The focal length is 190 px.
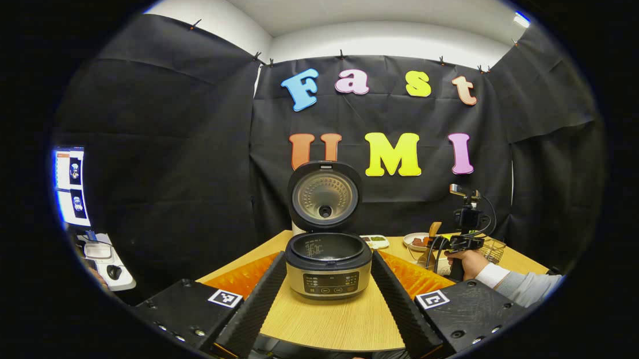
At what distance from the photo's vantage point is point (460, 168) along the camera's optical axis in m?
0.922

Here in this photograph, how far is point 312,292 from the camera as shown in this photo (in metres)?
0.359

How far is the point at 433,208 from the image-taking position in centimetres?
97.2

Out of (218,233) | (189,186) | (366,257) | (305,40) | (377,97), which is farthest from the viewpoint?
(305,40)

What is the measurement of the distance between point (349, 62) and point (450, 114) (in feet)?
2.797

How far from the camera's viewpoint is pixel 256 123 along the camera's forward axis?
1.139 metres

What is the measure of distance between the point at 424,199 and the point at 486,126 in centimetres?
81.2

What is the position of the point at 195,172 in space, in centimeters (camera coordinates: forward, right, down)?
(82.3, -66.7, -3.5)

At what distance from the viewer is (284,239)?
86.0 cm

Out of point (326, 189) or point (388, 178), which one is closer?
point (326, 189)

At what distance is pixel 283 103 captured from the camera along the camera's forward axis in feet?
3.808

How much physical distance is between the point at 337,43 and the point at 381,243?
1.699 meters

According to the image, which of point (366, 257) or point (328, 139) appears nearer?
point (366, 257)

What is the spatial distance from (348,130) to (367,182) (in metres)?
0.389

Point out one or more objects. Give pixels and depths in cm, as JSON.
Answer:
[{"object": "rice cooker", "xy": [326, 267], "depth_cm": 35.7}]

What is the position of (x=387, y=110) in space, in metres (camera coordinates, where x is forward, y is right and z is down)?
(1.052, 0.437, -0.509)

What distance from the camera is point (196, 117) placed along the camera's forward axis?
79.2 centimetres

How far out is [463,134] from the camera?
920mm
